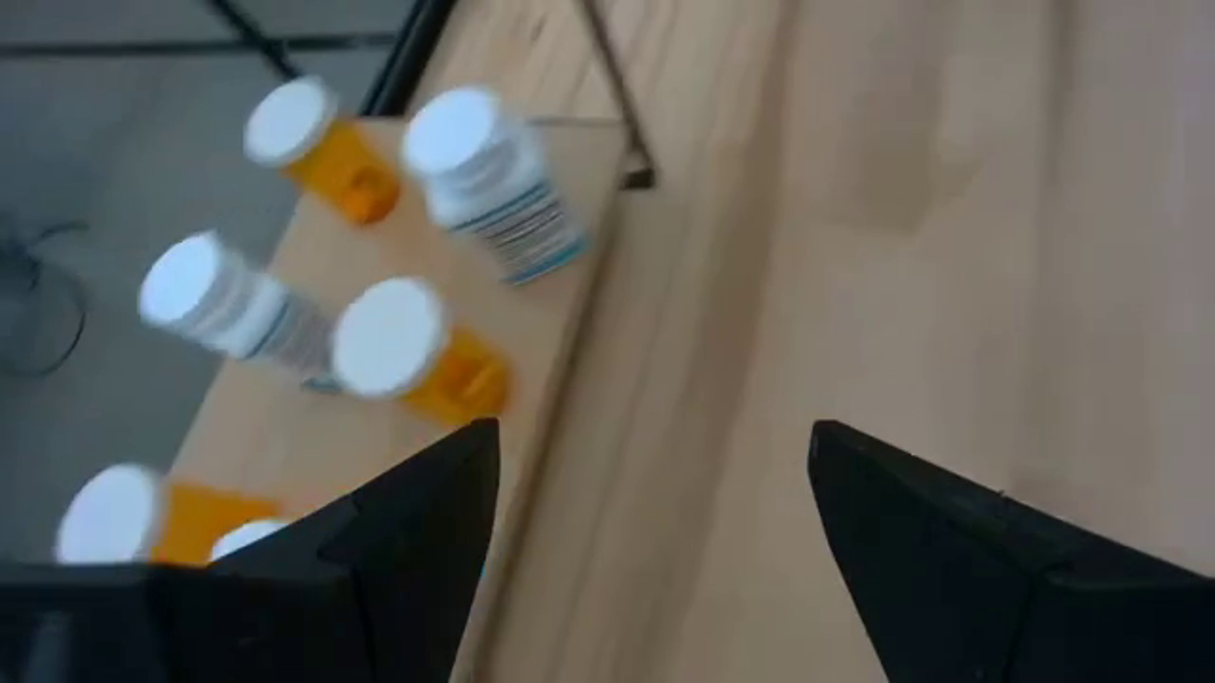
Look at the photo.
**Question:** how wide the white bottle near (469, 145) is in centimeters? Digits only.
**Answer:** 4.9

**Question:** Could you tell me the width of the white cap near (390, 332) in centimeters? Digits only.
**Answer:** 4.6

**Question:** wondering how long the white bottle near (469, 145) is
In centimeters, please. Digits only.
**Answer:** 8.5

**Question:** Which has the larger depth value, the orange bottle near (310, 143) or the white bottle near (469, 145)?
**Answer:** orange bottle

